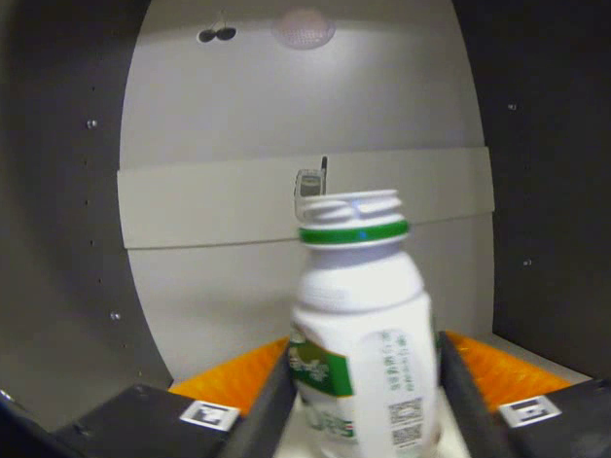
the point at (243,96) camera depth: 0.251 m
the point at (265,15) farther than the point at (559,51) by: 0.104 m
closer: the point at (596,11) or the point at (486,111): The point at (596,11)
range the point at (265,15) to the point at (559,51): 0.276 m
